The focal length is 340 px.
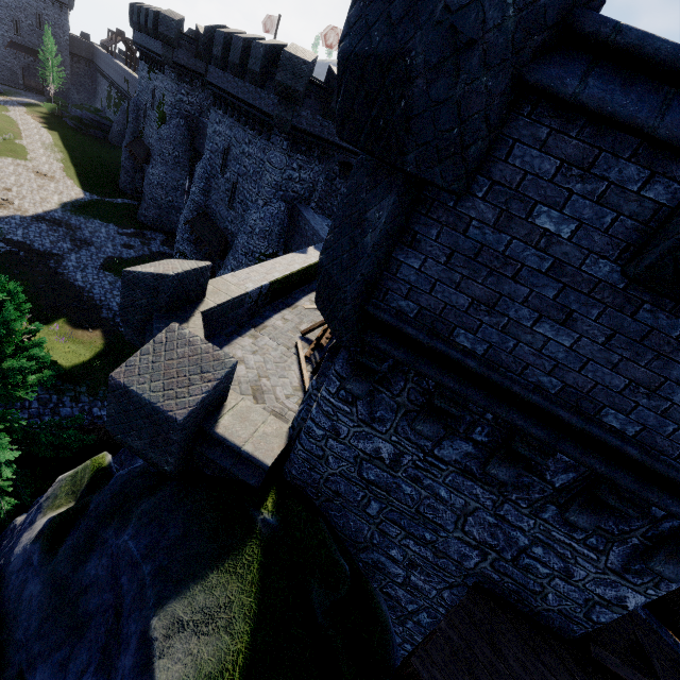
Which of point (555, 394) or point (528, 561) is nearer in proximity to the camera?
point (555, 394)

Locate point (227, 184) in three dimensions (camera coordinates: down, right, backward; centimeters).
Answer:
(-1041, -750, -2273)

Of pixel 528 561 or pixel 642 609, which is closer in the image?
pixel 528 561

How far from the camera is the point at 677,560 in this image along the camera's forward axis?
3752 millimetres

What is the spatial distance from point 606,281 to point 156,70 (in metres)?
41.6

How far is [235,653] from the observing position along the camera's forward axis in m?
4.20

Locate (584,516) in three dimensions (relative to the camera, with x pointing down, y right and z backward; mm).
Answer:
(2032, 2814, -3906)

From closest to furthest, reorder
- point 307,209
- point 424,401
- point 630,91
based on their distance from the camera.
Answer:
point 630,91 → point 424,401 → point 307,209

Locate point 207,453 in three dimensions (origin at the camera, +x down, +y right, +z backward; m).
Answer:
(1.88, -2.20, -5.66)

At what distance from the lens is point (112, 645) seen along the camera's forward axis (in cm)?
511

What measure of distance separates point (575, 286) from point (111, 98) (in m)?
78.5

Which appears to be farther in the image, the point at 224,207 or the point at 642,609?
the point at 224,207

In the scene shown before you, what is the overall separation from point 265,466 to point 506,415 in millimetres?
3708

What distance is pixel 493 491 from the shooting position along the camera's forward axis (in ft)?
14.4

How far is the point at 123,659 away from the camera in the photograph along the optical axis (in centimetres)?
480

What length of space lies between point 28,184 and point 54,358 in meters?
25.6

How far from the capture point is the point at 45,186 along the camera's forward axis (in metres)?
32.2

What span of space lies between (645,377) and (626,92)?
217 centimetres

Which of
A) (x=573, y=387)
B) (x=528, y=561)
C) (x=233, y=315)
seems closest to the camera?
(x=573, y=387)

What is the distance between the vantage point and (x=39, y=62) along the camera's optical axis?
2265 inches

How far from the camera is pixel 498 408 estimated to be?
3.51m

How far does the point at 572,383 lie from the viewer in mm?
3096

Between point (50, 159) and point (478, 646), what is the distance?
53320 mm
